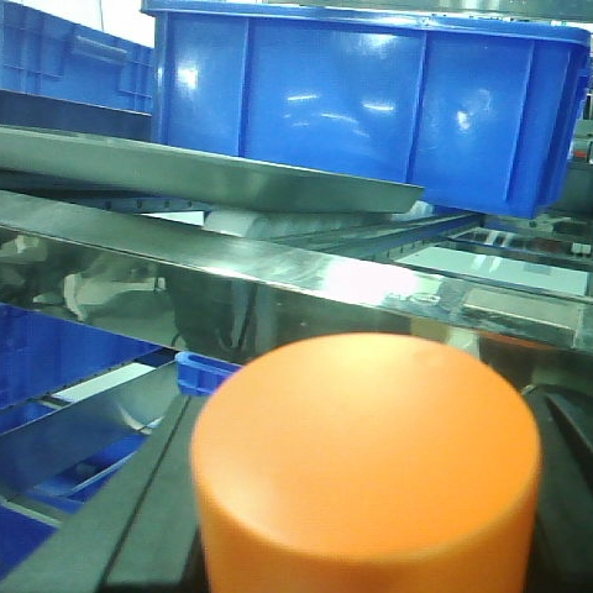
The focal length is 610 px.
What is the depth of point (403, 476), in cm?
6.9
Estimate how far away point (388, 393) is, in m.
0.082
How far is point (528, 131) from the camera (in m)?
0.583
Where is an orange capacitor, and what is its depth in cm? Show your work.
Position in the image: (365, 462)
Edges: (192, 463), (539, 463)
Span in pixels = 539 - 192 = 347 px
Real span ~ 4.1 cm
Depth = focal length * real span / span in pixels = 610 * 4.1 / 347 = 7.2 cm
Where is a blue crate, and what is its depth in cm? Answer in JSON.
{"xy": [456, 105], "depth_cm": 59.7}
